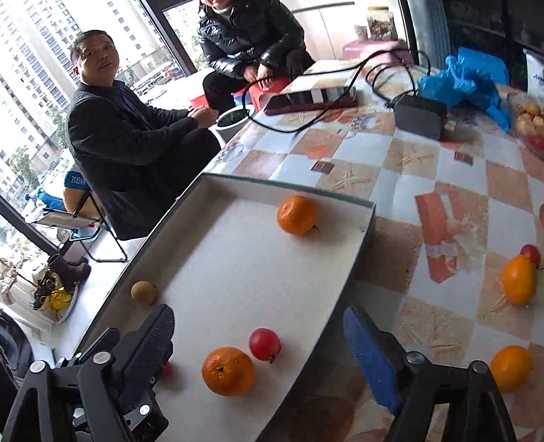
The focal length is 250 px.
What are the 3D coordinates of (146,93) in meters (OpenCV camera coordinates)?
(-1.170, -1.240, 1.938)

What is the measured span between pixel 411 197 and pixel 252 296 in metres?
0.178

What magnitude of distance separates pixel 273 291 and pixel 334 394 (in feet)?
0.324

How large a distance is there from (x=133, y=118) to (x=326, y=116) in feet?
2.295

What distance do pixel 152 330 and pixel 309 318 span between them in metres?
0.126

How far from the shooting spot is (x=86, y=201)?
3.223 ft

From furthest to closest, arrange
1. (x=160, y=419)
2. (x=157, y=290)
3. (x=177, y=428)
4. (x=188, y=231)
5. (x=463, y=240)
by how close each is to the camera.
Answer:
(x=188, y=231) → (x=157, y=290) → (x=463, y=240) → (x=177, y=428) → (x=160, y=419)

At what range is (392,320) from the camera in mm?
156

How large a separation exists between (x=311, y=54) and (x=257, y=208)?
1.717m

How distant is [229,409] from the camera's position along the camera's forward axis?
14.7 cm

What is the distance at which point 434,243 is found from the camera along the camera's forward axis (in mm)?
180

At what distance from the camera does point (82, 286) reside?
1.227 metres

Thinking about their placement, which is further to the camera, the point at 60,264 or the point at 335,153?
the point at 60,264

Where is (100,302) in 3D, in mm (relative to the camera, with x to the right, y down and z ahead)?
(-948, 434, 1086)

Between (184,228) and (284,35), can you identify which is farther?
(284,35)

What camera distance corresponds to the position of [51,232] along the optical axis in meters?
1.261

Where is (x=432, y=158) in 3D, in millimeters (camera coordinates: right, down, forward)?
(184, -74, 236)

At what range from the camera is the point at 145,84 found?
75.06 inches

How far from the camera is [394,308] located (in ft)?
0.530

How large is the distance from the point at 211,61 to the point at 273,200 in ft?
4.396

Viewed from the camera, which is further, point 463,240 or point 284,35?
point 284,35

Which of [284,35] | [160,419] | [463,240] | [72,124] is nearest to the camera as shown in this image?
[160,419]

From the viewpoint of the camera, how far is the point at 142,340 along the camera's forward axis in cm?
7.5
